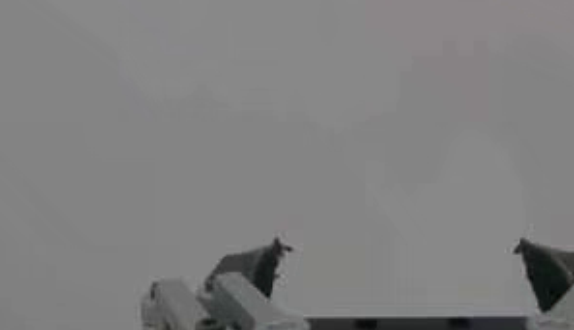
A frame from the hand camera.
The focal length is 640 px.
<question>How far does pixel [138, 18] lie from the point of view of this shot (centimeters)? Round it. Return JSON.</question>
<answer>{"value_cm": 64}</answer>
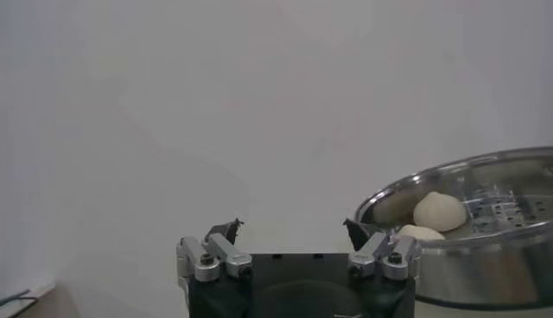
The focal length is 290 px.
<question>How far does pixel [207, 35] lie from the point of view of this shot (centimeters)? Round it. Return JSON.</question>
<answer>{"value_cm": 63}</answer>
